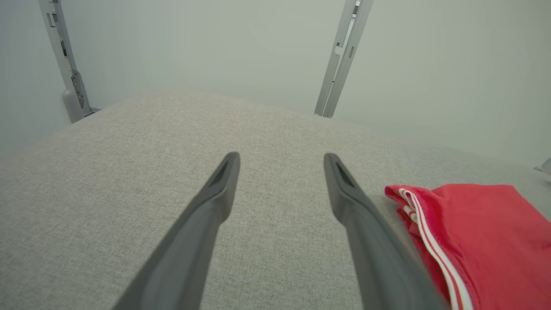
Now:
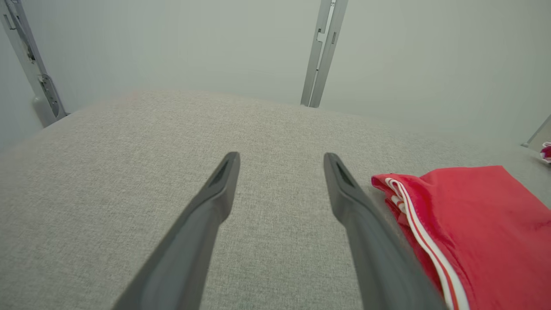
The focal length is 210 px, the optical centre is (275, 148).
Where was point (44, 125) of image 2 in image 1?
[72, 117]
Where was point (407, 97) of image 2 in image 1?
[421, 113]
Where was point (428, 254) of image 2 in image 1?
[437, 262]
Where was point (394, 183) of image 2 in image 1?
[407, 194]
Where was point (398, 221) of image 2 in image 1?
[409, 230]
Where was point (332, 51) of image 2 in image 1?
[350, 64]
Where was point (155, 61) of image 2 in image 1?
[179, 64]
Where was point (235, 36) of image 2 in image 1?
[256, 46]
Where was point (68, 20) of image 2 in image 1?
[101, 20]
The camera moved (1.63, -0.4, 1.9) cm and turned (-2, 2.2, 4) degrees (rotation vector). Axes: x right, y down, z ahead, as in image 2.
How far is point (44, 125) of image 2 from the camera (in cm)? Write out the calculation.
Match in image 1: (72, 117)
Lens distortion: too large to triangulate
Estimated depth ≈ 61.1 cm
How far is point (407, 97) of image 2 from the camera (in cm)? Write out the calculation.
Match in image 1: (421, 113)
Lens distortion: small
Corrected for the turn = (421, 113) rotated by (2, -2.2, -4) degrees = (407, 97)
Disparity in x = 407 − 407 = 0 px, too small to triangulate
Estimated depth ≈ 76.6 cm
